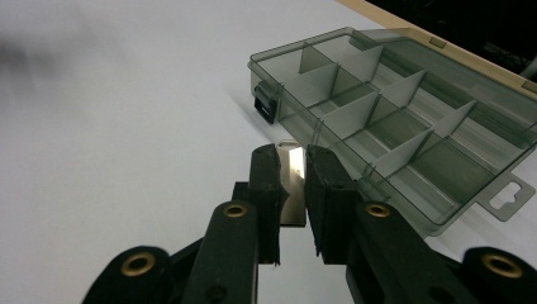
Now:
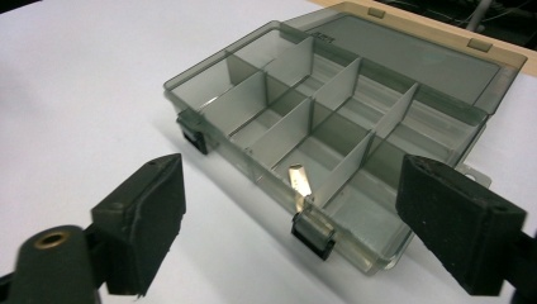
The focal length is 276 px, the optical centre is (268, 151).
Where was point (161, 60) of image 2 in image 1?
[238, 42]
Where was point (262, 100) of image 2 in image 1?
[327, 91]
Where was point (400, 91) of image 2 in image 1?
[455, 107]
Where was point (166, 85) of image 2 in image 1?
[252, 57]
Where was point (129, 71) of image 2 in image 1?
[209, 45]
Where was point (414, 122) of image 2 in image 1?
[462, 139]
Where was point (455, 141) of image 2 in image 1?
[499, 161]
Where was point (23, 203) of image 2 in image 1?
[112, 128]
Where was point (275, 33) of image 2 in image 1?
[346, 38]
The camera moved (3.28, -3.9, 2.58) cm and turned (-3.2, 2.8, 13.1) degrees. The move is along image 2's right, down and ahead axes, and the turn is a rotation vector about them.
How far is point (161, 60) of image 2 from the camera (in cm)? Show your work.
Match in image 1: (238, 42)
Lens distortion: small
Without the rotation = (238, 42) rotated by (3.2, -2.8, -13.1) degrees = (197, 34)
Shift in x = 197 - 161 = 36 px
Pixels from centre = 197 - 268 = -71 px
Depth = (focal length * move right - pixels from centre * move ahead) / shift = (276 * 3.28 - (-71) * 2.58) / 36 = (905.28 - (-183.18)) / 36 = 1088.46 / 36 = 30.2 cm
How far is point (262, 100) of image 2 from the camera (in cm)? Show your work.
Match in image 1: (327, 91)
Lens distortion: small
Without the rotation = (327, 91) rotated by (3.2, -2.8, -13.1) degrees = (297, 65)
Shift in x = 297 - 262 = 35 px
Pixels from centre = 297 - 268 = 29 px
Depth = (focal length * move right - pixels from centre * move ahead) / shift = (276 * 3.28 - 29 * 2.58) / 35 = (905.28 - 74.82) / 35 = 830.46 / 35 = 23.7 cm
